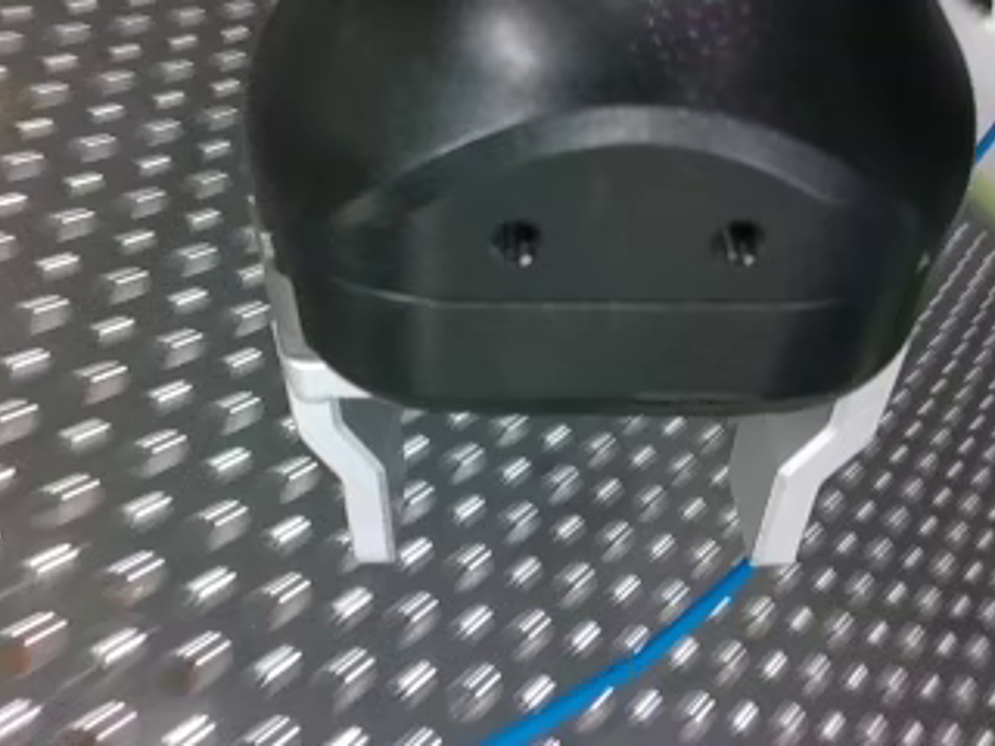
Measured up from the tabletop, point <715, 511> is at 0.000 metres.
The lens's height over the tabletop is 0.172 metres.
